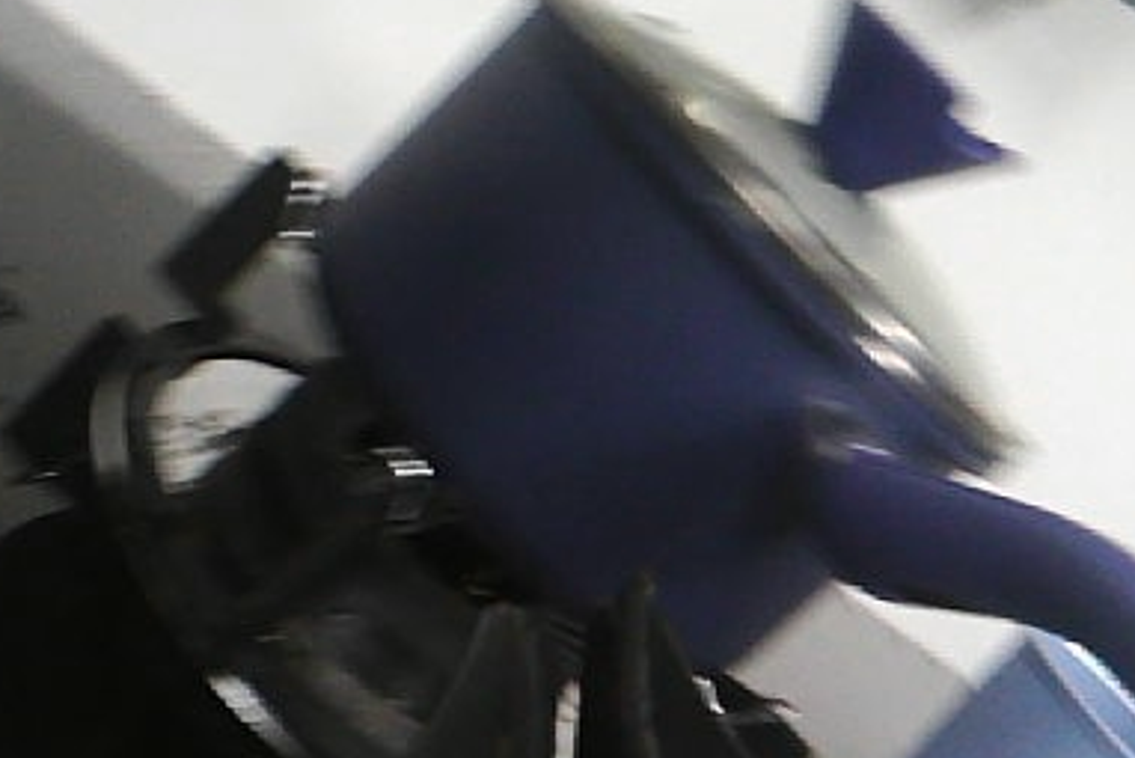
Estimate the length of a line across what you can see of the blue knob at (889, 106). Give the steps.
Actual size ~ 3.6 cm
Edges: (821, 166), (934, 69)
Size in pixels = sqrt((934 - 821)**2 + (166 - 69)**2) = 149 px
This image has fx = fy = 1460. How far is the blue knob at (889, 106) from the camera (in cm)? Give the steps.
Distance = focal length * actual size / size in pixels = 1460 * 3.6 / 149 = 35.3 cm
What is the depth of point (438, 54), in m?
0.607
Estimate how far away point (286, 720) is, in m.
0.315
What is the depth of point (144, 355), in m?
0.387
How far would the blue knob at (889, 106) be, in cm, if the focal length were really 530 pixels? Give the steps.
Distance = focal length * actual size / size in pixels = 530 * 3.6 / 149 = 12.8 cm
